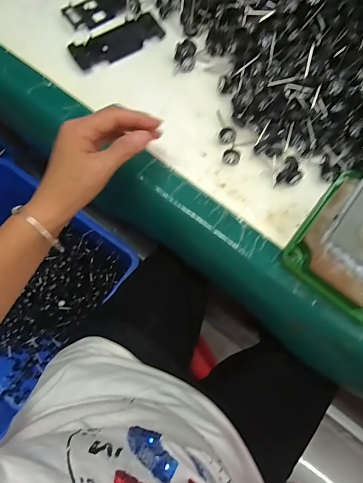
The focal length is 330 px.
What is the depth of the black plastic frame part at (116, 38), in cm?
43.5
